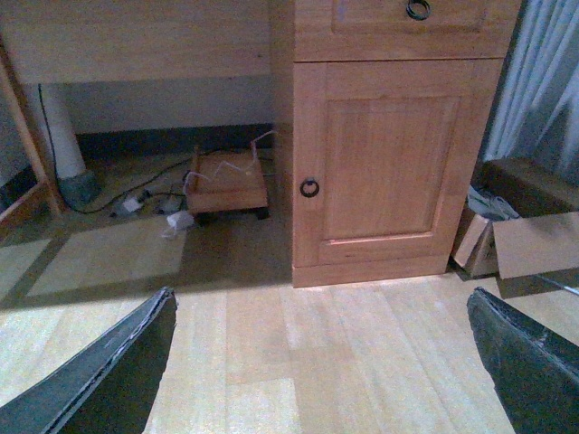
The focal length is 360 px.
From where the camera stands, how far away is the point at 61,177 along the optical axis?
1.37m

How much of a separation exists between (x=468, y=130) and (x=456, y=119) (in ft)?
0.13

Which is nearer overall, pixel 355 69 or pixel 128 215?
pixel 355 69

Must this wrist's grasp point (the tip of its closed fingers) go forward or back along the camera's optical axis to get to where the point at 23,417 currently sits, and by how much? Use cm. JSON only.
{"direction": "back", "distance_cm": 4.2}

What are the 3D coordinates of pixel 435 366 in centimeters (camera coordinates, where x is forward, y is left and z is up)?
(72.2, -29.4, -29.3)

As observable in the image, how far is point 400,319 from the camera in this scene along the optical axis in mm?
836

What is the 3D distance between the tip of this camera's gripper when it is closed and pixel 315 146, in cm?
65.8

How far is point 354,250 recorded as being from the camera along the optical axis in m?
0.86

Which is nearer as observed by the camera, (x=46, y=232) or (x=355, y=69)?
(x=355, y=69)

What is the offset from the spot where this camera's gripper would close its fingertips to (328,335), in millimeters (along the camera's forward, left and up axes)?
(694, -78, -231)

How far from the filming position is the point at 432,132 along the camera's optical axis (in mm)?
749

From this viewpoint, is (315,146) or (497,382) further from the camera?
(315,146)

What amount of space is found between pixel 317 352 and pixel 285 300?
0.570 feet

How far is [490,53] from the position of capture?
2.229 ft

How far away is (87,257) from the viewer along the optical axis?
3.473ft

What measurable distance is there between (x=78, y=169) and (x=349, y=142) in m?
1.16

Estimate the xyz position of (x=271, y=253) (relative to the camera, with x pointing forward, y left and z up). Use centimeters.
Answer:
(106.1, 5.3, -9.5)

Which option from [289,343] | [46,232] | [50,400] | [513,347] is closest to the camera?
[50,400]

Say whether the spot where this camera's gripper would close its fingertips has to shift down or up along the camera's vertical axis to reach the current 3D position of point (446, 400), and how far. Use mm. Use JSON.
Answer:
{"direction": "down", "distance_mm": 307}

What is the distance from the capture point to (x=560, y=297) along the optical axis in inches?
33.00

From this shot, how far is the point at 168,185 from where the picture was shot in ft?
4.87

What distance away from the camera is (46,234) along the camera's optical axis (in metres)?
1.17

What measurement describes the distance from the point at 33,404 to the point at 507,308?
101mm

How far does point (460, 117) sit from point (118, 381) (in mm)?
809

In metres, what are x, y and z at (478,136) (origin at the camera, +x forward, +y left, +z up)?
(0.764, -0.402, 0.180)

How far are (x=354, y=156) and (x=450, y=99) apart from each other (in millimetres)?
219

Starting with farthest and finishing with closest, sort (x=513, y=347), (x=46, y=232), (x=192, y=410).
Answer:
1. (x=46, y=232)
2. (x=192, y=410)
3. (x=513, y=347)
